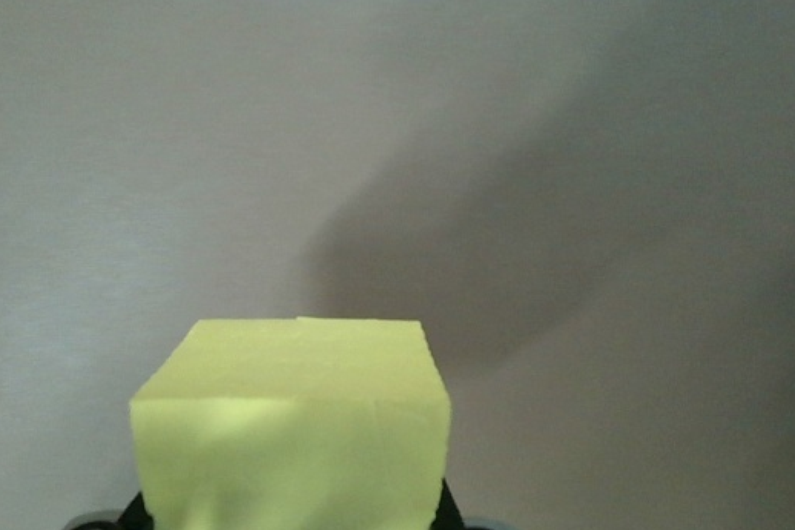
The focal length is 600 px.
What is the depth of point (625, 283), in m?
0.228
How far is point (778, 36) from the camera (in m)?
0.206
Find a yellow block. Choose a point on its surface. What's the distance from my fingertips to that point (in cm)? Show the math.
Where the fingertips would meet: at (302, 500), depth ≈ 16.4 cm
Yellow block: at (292, 437), depth ≈ 11.7 cm
Ahead = object depth − fingertip depth = 11.7 − 16.4 = -4.7 cm
Right of the fingertips ≈ 0.1 cm
Down from the fingertips ≈ -3.0 cm
Straight-line distance = √(ahead² + right² + down²) = √((-4.7)² + 0.1² + (-3.0)²) = 5.6 cm
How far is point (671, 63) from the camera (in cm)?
20.9
